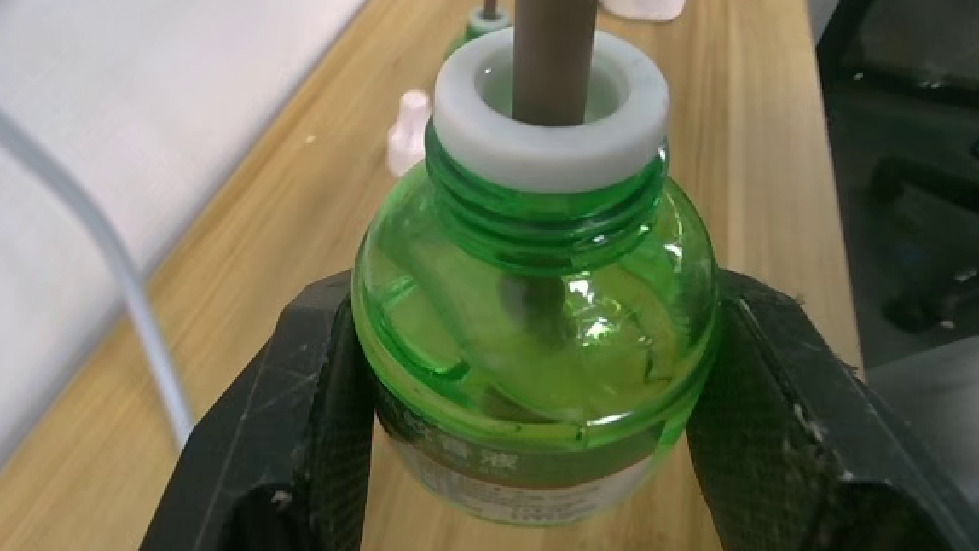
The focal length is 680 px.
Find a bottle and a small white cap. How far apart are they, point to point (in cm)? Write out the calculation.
Bottle: pixel (532, 294), depth ≈ 6.7 cm
Small white cap: pixel (401, 140), depth ≈ 33.5 cm
Difference across the image ≈ 6.4 cm
Depth difference = 33.5 - 6.7 = 26.8 cm
Distance = √(difference across the image² + depth difference²) = √(6.4² + 26.8²) = 27.6 cm
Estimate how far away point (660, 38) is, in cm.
46.1
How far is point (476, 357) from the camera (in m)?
0.07
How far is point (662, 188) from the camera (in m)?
0.07
